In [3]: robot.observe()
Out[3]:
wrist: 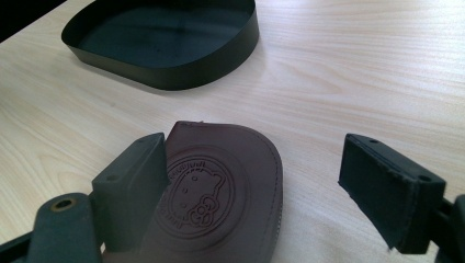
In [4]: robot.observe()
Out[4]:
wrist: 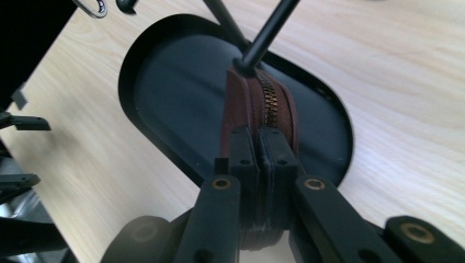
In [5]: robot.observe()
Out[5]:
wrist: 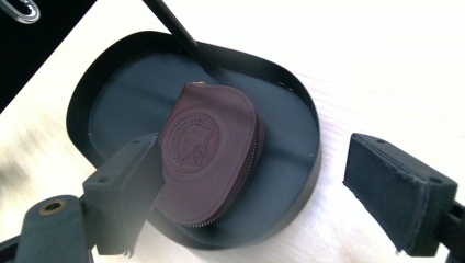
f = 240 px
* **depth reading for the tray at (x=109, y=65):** 30.9 cm
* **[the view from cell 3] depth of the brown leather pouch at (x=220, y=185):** 13.5 cm
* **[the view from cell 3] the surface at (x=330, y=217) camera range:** 13.8 cm
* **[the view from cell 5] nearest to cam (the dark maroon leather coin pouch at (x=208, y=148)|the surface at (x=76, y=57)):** The dark maroon leather coin pouch at (x=208, y=148)
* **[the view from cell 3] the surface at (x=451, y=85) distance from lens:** 17.0 cm
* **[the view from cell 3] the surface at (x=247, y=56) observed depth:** 24.0 cm
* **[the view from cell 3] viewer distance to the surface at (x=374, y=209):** 7.8 cm
